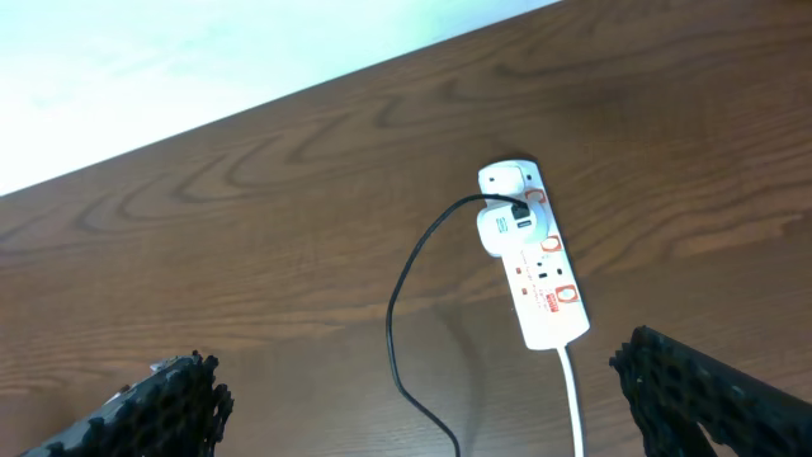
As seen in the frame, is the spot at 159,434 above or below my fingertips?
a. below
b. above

a. below

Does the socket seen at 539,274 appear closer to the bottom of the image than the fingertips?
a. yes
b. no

b. no

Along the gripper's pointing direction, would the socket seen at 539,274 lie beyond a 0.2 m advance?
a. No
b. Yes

b. Yes

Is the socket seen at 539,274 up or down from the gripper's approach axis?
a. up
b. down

b. down

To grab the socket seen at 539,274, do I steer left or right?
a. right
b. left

a. right

